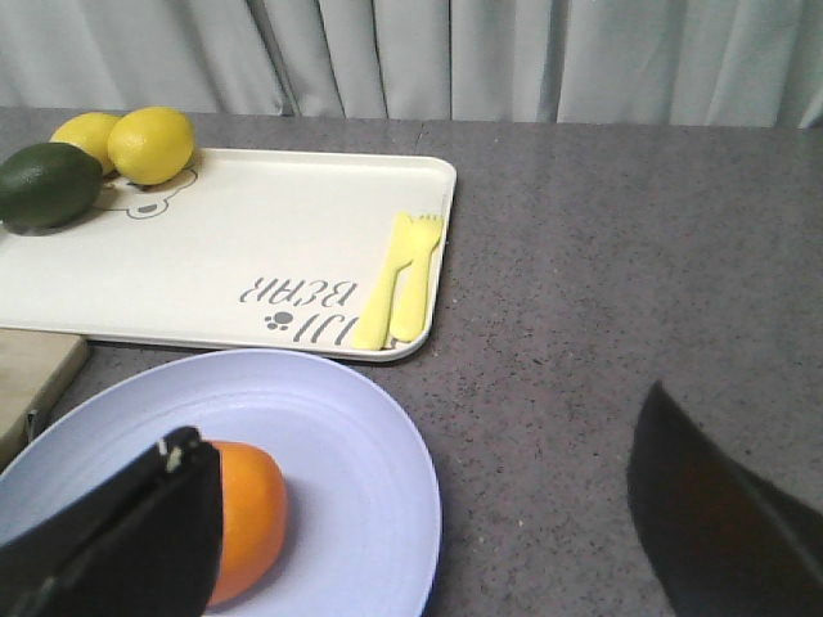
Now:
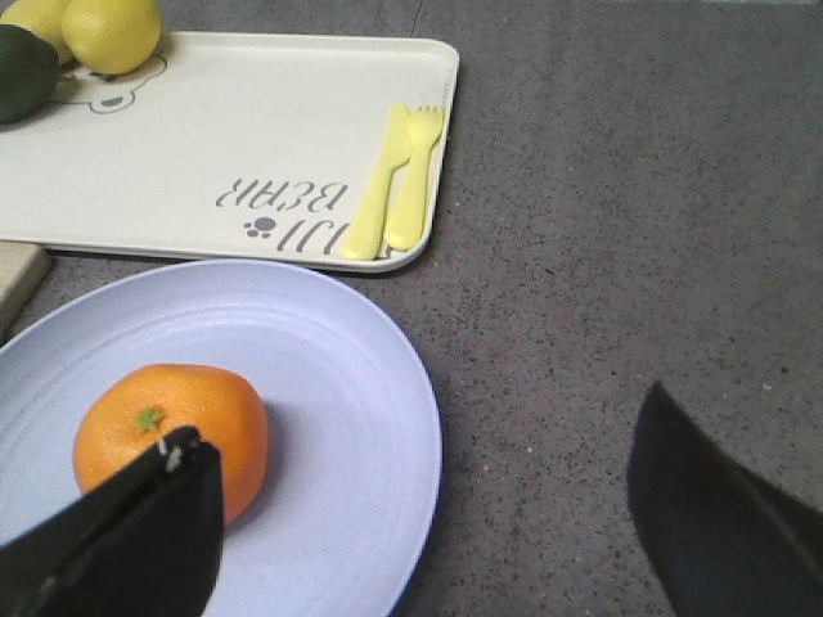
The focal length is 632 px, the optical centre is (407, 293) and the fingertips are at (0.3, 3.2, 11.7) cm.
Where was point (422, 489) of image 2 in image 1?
[423, 555]
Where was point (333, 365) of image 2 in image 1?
[344, 444]
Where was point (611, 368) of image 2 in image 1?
[593, 449]
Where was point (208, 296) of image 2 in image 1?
[232, 382]
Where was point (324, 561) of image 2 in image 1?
out of view
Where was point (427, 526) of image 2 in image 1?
[428, 589]
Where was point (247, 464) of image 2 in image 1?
[267, 532]
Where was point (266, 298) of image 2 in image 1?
[284, 384]
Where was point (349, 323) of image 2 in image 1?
[358, 405]
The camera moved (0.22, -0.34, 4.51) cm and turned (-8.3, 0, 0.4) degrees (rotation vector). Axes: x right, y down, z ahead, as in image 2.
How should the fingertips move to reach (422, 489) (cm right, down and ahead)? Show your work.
In image 1: (423, 555)
Lens distortion: small
With the camera's turn undone = (423, 555) rotated by (8.3, 0, -0.4) degrees = (424, 453)
Shift in y = 453 − 489 = -36 px
Pixels from centre = 453 − 293 = 160 px
Depth = (focal length × move down − pixels from centre × move ahead) ÷ shift = (632 × (-0.34) − 160 × 4.51) ÷ (-36) = (-214.88 − 721.6) ÷ (-36) = -936.48 ÷ (-36) = 26.0 cm
Right of the camera = (x − centre x) × depth ÷ focal length = (422 − 407) × 26.0 ÷ 632 = 0.6 cm
Down from the camera = (y − centre y) × depth ÷ focal length = (489 − 293) × 26.0 ÷ 632 = 8.1 cm
From the fingertips = (right, down, depth) − fingertips = (0.6, 8.1, 26.0) − (0.3, 3.2, 11.7) = (0.3, 4.9, 14.3) cm
Is that point where the fingertips would close? no
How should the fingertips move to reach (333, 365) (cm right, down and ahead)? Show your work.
In image 1: (344, 444)
Lens distortion: small
With the camera's turn undone = (344, 444) rotated by (8.3, 0, -0.4) degrees = (346, 350)
Shift in y = 350 − 365 = -15 px
Pixels from centre = 350 − 293 = 57 px
Depth = (focal length × move down − pixels from centre × move ahead) ÷ shift = (632 × (-0.34) − 57 × 4.51) ÷ (-15) = (-214.88 − 257.07) ÷ (-15) = -471.95 ÷ (-15) = 31.5 cm
Right of the camera = (x − centre x) × depth ÷ focal length = (333 − 407) × 31.5 ÷ 632 = -3.7 cm
Down from the camera = (y − centre y) × depth ÷ focal length = (365 − 293) × 31.5 ÷ 632 = 3.6 cm
From the fingertips = (right, down, depth) − fingertips = (-3.7, 3.6, 31.5) − (0.3, 3.2, 11.7) = (-4.0, 0.4, 19.8) cm
Is that point where the fingertips would close? no
